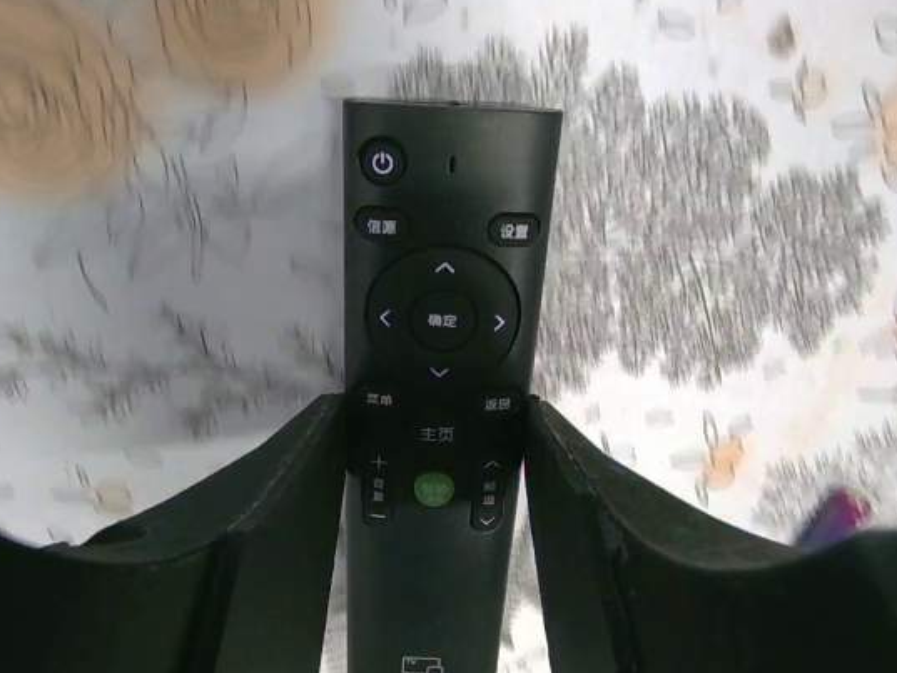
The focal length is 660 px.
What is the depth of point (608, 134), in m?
0.135
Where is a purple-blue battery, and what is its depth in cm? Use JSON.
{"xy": [846, 510], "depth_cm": 20.2}
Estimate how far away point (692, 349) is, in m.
0.165
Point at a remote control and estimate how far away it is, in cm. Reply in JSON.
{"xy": [448, 181], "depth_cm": 11.8}
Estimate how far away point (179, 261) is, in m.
0.133
